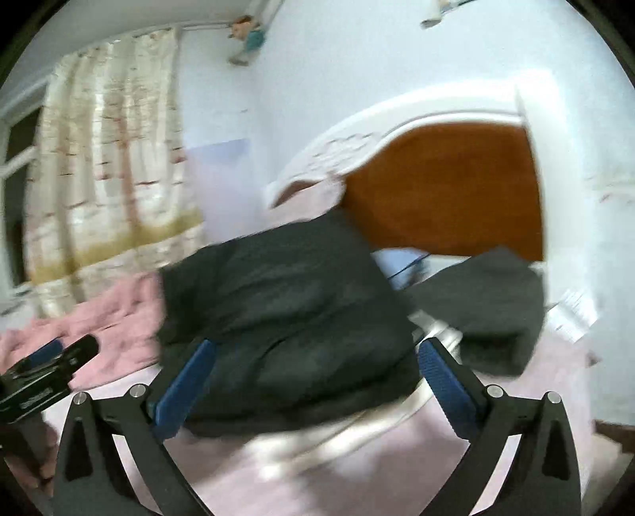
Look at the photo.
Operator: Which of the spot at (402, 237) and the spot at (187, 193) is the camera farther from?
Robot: the spot at (187, 193)
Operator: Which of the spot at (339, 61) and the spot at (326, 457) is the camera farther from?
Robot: the spot at (339, 61)
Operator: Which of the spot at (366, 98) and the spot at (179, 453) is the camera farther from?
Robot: the spot at (366, 98)
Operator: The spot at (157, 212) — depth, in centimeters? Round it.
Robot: 106 cm
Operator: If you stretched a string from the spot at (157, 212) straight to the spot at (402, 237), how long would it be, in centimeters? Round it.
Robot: 117 cm
